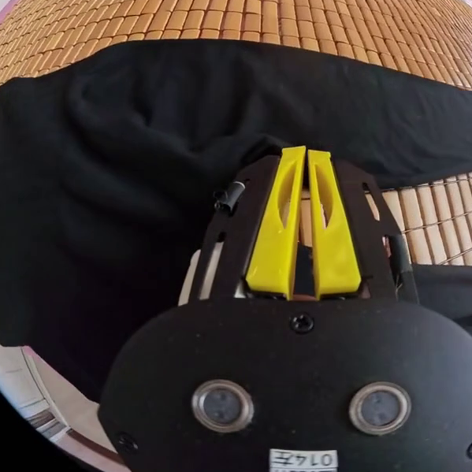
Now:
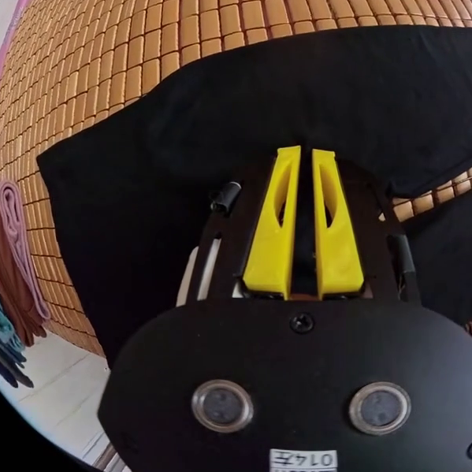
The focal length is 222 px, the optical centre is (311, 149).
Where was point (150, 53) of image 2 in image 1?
[123, 31]
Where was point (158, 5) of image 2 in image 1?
[145, 0]
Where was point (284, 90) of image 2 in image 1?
[212, 72]
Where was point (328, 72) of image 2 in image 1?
[257, 67]
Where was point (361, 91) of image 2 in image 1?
[283, 87]
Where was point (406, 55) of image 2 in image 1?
[337, 70]
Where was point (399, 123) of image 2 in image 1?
[316, 120]
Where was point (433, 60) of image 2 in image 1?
[365, 79]
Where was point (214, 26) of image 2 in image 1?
[179, 22]
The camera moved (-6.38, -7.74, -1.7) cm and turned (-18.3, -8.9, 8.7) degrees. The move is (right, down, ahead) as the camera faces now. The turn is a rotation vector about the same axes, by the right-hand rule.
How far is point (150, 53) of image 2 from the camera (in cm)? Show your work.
Same point in image 1: (123, 31)
Lens distortion: too large to triangulate
Estimated depth ≈ 22.6 cm
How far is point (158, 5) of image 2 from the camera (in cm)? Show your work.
Same point in image 1: (145, 0)
Lens distortion: too large to triangulate
Estimated depth ≈ 23.4 cm
